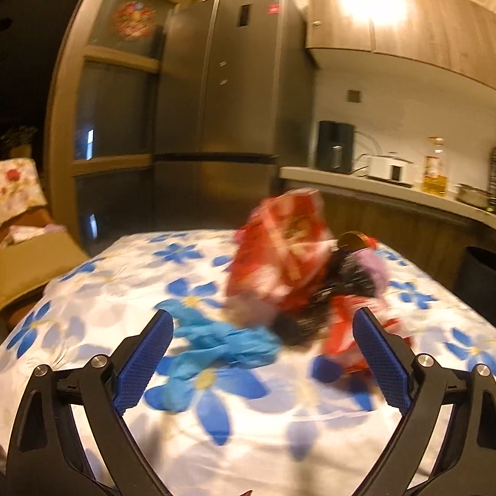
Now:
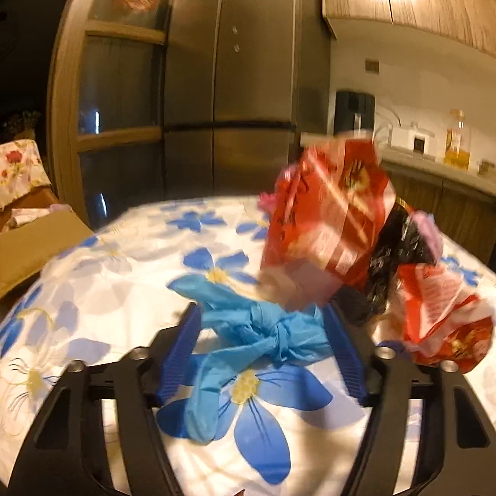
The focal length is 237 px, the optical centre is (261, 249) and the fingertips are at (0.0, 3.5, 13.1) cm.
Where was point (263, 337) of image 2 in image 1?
[218, 345]
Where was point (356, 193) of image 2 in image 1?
[297, 239]
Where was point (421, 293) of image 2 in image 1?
[348, 317]
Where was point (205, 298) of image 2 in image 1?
[179, 318]
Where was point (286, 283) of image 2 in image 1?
[245, 308]
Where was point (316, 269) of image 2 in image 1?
[258, 298]
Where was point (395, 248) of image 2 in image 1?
[341, 279]
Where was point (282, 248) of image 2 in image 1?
[235, 282]
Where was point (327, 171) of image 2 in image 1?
[277, 220]
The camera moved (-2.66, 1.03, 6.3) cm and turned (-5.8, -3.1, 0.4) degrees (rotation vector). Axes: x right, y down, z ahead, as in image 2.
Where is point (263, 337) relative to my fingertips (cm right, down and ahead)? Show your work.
Match in image 1: (218, 345)
Lens distortion: too large to triangulate
Depth by eye: about 13.3 cm
Right of the camera: about 0.1 cm
Down from the camera: about 5.2 cm
Offset = (right, down, depth) - fingertips = (0.1, 5.2, 13.3) - (0.0, 3.5, 13.1) = (0.1, 1.7, 0.2) cm
If I closed now, would that point be between the fingertips? maybe
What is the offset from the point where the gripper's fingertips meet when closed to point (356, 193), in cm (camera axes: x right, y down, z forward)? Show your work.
Match in image 1: (297, 239)
Lens distortion: too large to triangulate
Depth by eye: about 17.5 cm
Right of the camera: about 7.6 cm
Down from the camera: about -4.4 cm
Offset = (right, down, depth) - fingertips = (7.6, -4.4, 17.5) - (0.0, 3.5, 13.1) = (7.6, -7.9, 4.4) cm
If I closed now, would that point be between the fingertips? no
